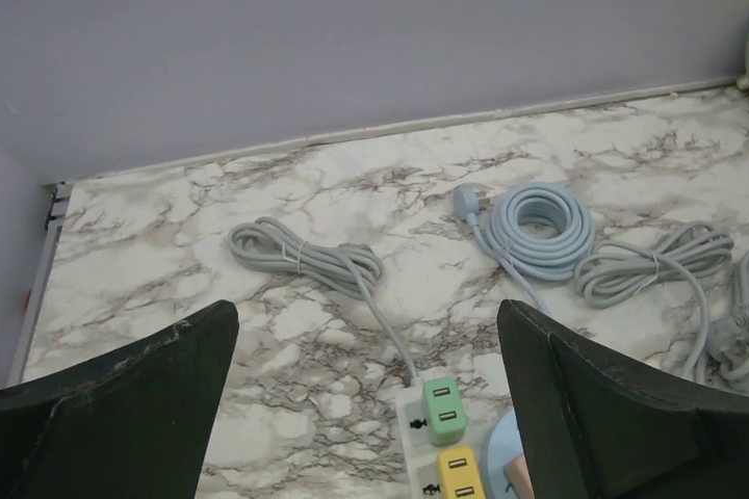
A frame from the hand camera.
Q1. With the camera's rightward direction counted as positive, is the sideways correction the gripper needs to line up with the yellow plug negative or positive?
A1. Positive

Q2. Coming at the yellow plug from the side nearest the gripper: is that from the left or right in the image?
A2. Left

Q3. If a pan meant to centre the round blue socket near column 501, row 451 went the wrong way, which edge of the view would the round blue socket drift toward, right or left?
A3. Right

